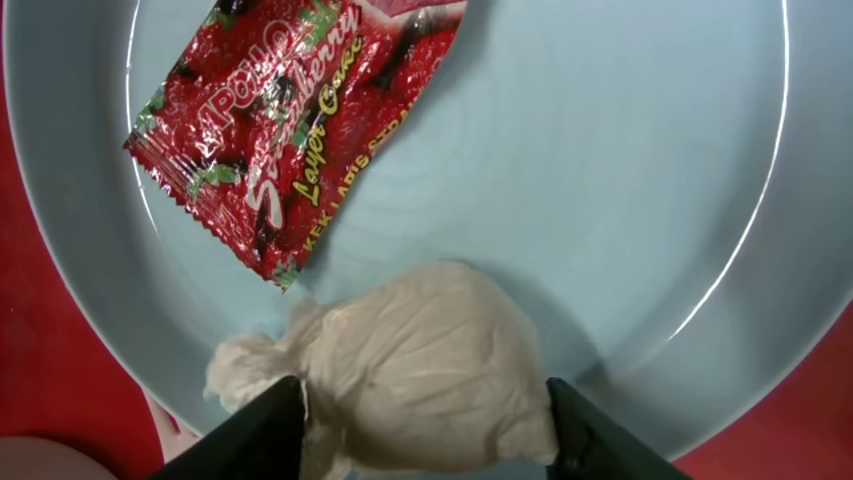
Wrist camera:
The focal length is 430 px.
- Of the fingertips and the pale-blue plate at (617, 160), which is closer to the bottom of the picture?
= the fingertips
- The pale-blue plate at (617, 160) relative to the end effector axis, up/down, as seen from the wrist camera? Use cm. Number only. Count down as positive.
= -4.7
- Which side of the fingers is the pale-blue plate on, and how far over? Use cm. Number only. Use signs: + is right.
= 4.4
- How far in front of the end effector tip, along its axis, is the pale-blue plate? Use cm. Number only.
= 2.4
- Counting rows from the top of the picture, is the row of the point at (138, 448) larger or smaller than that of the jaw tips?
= larger
